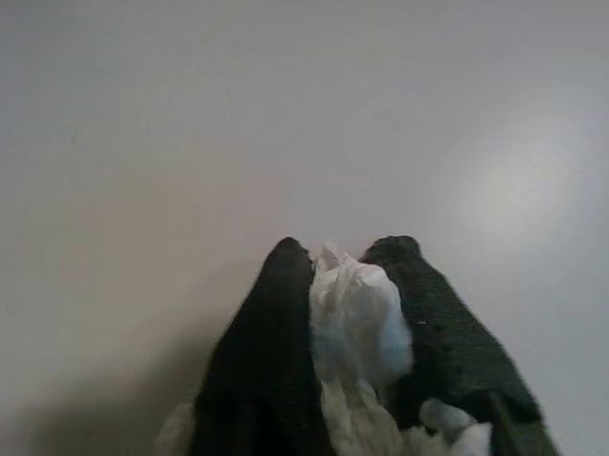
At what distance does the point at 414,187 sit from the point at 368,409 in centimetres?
7.5

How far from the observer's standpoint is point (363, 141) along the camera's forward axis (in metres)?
0.131

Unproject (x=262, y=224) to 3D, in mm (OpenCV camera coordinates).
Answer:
(-12, -1, 116)

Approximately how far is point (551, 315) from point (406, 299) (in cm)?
5.5

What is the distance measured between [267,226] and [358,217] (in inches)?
1.07

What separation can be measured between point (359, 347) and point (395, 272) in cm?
1.7

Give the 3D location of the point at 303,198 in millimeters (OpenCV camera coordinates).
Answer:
(0, -9, 120)

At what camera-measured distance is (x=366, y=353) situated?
0.066 meters

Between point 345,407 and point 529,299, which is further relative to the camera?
point 529,299

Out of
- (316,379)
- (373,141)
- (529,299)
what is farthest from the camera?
(373,141)

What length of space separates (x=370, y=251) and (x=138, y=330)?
62 millimetres

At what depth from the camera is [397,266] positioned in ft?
0.252

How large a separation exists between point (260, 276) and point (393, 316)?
0.089 ft

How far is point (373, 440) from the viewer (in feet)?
0.199

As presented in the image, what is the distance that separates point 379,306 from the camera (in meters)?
0.068

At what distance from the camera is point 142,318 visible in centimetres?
10.1

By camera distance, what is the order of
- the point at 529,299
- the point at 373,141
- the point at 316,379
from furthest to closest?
the point at 373,141 > the point at 529,299 > the point at 316,379

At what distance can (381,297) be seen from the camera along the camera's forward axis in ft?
0.224

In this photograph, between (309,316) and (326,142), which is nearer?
(309,316)

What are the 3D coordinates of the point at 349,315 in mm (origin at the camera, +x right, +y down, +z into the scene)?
(8, 16, 69)

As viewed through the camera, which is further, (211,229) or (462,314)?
(211,229)

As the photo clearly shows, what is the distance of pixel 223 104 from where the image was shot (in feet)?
0.472

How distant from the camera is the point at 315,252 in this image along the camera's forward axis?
0.095 m
